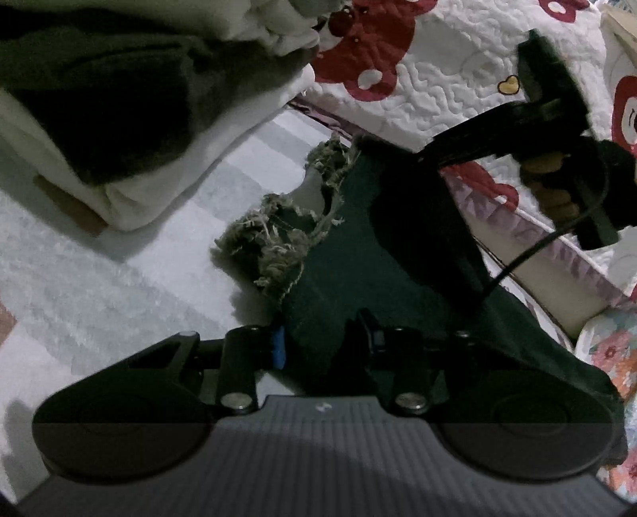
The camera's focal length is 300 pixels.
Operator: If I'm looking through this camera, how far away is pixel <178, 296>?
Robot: Roughly 5.4in from the viewpoint.
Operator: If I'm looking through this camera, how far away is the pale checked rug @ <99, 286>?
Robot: Roughly 4.4in from the viewpoint.
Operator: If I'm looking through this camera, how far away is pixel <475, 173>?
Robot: Roughly 17.1in from the viewpoint.
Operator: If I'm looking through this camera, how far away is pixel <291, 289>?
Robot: Roughly 6.0in from the viewpoint.
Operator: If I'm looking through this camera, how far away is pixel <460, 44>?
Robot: Roughly 12.8in from the viewpoint.
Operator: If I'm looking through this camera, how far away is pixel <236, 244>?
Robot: Roughly 6.7in from the viewpoint.
